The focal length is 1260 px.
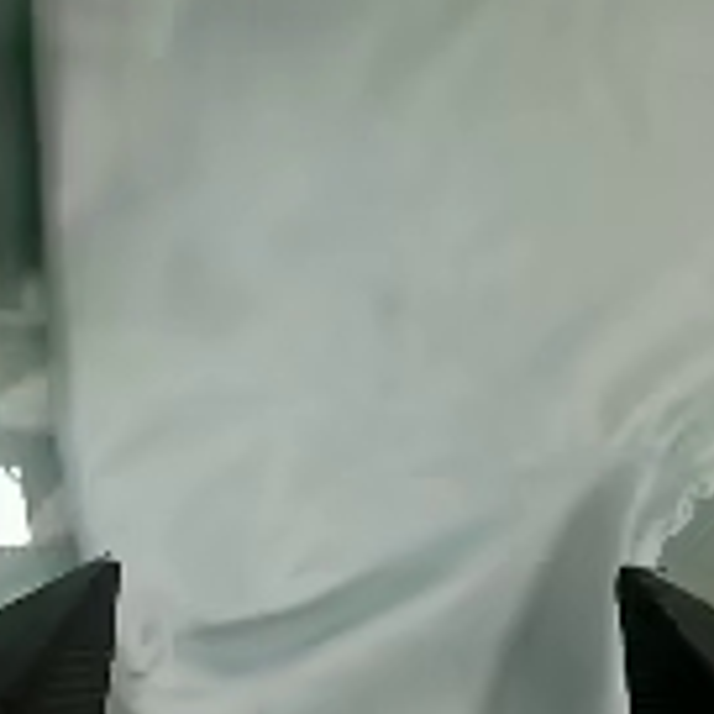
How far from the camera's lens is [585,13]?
277mm

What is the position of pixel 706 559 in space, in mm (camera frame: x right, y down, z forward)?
(130, 75, 465)

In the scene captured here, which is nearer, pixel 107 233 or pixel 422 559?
pixel 107 233

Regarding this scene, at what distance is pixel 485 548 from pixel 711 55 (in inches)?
5.55

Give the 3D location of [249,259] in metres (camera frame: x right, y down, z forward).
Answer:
(-0.020, -0.018, 0.236)

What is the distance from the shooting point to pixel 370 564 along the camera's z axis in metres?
0.306

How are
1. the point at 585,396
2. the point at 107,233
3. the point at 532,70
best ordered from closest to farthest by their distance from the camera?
the point at 107,233 → the point at 532,70 → the point at 585,396

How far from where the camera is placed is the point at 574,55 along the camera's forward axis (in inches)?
11.04

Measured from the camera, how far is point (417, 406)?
0.960ft

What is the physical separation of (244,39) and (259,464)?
3.50 inches

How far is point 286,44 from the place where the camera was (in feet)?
0.727

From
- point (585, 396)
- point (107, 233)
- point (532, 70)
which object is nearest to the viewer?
point (107, 233)

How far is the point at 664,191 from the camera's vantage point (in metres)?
0.329

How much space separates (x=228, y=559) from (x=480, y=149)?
102mm

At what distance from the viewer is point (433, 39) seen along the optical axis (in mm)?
248

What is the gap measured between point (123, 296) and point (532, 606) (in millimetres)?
201

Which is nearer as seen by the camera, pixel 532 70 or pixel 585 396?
pixel 532 70

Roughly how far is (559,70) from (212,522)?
4.86 inches

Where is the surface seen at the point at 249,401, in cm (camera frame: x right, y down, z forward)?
(-2.1, 0.9, 25.1)

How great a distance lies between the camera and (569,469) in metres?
0.354

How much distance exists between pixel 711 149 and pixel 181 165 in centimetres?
17.6

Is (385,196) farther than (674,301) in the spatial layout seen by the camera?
No

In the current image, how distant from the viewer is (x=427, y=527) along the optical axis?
31.7 cm
